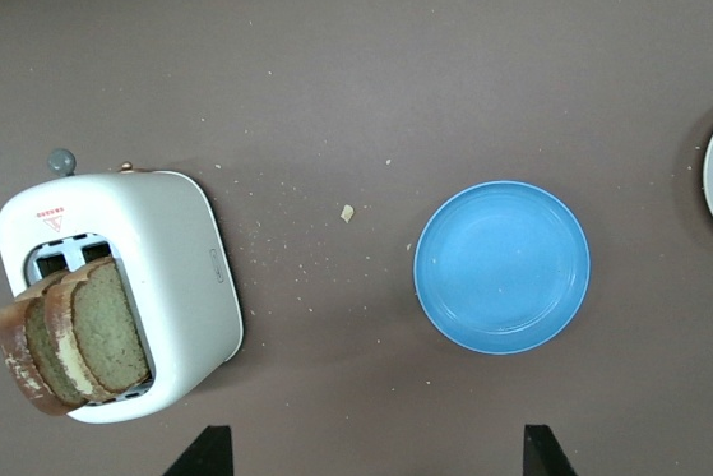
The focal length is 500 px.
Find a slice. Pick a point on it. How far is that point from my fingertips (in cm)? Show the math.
Where the fingertips would meet: pixel (379, 436), depth: about 16.4 cm
Slice: pixel (88, 314), depth: about 38.2 cm
Ahead = object depth - fingertip depth = 38.2 - 16.4 = 21.8 cm
Right of the fingertips: about -24.1 cm
Down from the fingertips: about -1.1 cm
Distance = sqrt(ahead^2 + right^2 + down^2) = sqrt(21.8^2 + (-24.1)^2 + (-1.1)^2) = 32.5 cm
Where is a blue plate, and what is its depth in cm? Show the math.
Location: (501, 269)
Edges: (439, 330), (564, 205)
Apparent size = sqrt((564 - 439)^2 + (330 - 205)^2) = 177 px
Real size: about 19.9 cm
Depth = focal length * real size / apparent size = 500 * 19.9 / 177 = 56.2 cm
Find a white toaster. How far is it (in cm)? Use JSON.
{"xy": [147, 218], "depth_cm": 43.5}
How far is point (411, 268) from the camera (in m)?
0.581
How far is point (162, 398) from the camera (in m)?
0.440
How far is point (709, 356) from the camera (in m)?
0.590
